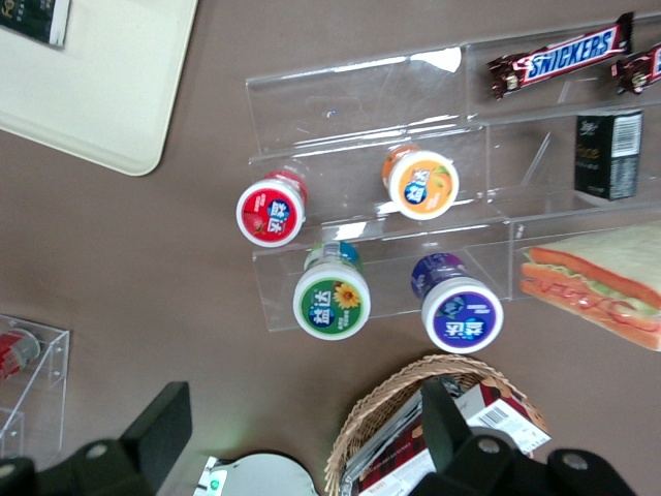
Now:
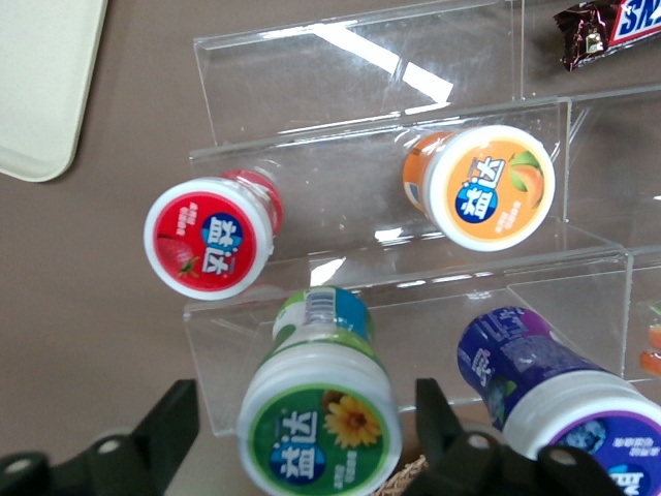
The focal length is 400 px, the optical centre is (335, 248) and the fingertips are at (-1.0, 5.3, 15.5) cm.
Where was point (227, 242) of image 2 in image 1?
[281, 215]
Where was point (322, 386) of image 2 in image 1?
[333, 279]
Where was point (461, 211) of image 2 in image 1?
[407, 198]
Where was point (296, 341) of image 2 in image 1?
[320, 262]
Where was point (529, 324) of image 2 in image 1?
[447, 260]
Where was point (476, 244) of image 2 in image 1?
[416, 215]
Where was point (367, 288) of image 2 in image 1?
[358, 242]
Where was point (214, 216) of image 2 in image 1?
[274, 201]
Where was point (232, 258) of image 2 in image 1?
[284, 224]
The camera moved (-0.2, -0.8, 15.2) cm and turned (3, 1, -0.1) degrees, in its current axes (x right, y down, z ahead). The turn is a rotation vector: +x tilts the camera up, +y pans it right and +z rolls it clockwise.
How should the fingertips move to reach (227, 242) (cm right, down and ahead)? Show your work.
Match in image 1: (281, 215)
Lens distortion: small
With the camera's turn undone = (281, 215) rotated by (-3, -1, 0.1) degrees = (274, 236)
Parallax in x = 274 - 227 = 47 px
Pixels from centre = 274 - 335 = -61 px
Depth = (focal length * move right - pixels from centre * move ahead) / parallax = (400 * (-0.2) - (-61) * 15.2) / 47 = (-80 - (-927.2)) / 47 = 847.2 / 47 = 18.0 cm
Right of the camera = (x - centre x) * depth / focal length = (227 - 335) * 18.0 / 400 = -4.9 cm
Down from the camera = (y - centre y) * depth / focal length = (242 - 248) * 18.0 / 400 = -0.3 cm
From the fingertips = (right, down, depth) - fingertips = (-4.9, -0.3, 18.0) - (-1.0, 5.3, 15.5) = (-3.9, -5.6, 2.5) cm
Between the fingers? no
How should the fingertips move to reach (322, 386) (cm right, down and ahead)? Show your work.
Match in image 1: (333, 279)
Lens distortion: small
With the camera's turn undone = (333, 279) rotated by (-3, -1, 0.1) degrees = (326, 300)
Parallax in y = 300 - 386 = -86 px
Pixels from centre = 300 - 248 = 52 px
Depth = (focal length * move down - pixels from centre * move ahead) / parallax = (400 * (-0.8) - 52 * 15.2) / (-86) = (-320 - 790.4) / (-86) = -1110.4 / (-86) = 12.9 cm
Right of the camera = (x - centre x) * depth / focal length = (322 - 335) * 12.9 / 400 = -0.4 cm
Down from the camera = (y - centre y) * depth / focal length = (386 - 248) * 12.9 / 400 = 4.5 cm
From the fingertips = (right, down, depth) - fingertips = (-0.4, 4.5, 12.9) - (-1.0, 5.3, 15.5) = (0.6, -0.8, -2.6) cm
Between the fingers? maybe
